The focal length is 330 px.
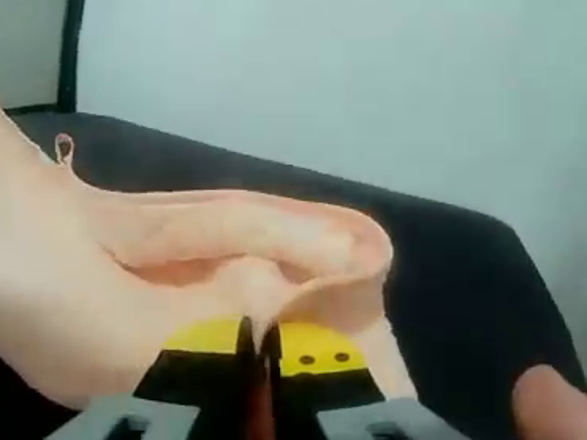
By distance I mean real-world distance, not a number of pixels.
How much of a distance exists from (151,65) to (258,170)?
1.420 ft

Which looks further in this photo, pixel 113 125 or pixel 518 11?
pixel 113 125

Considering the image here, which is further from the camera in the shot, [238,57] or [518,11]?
[238,57]

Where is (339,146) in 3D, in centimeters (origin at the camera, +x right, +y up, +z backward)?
(9.1, 14.3, -64.3)

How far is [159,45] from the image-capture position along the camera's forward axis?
2.321ft

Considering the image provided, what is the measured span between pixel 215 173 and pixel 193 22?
0.40m

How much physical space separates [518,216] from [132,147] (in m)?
0.78

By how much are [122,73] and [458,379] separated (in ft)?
3.20

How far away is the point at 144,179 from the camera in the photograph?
0.48 meters

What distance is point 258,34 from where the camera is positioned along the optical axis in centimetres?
61.5

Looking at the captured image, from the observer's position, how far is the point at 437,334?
10.69 inches

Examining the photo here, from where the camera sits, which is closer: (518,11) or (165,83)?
(518,11)

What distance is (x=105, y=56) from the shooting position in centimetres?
78.0

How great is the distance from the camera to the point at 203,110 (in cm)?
72.9

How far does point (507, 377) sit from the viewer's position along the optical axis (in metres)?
0.22

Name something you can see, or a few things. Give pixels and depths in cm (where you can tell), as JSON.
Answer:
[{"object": "dark bench", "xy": [458, 260], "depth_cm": 40.3}, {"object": "peach towel", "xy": [159, 260]}]

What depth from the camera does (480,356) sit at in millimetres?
246

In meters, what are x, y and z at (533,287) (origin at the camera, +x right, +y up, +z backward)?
(0.315, -0.102, -0.353)
